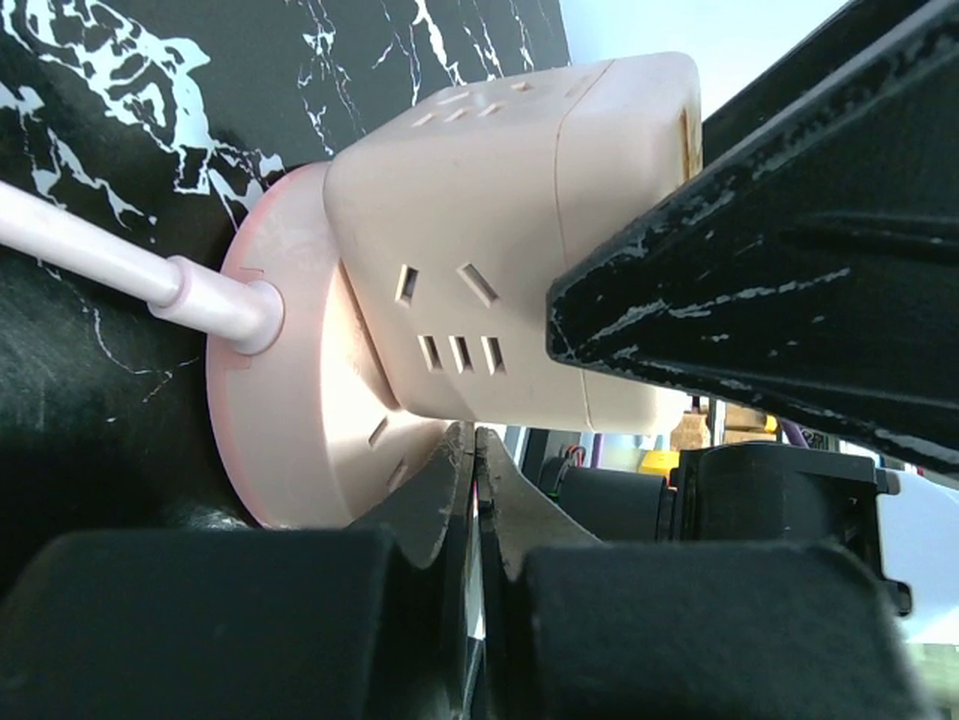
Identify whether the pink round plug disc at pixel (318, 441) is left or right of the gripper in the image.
left
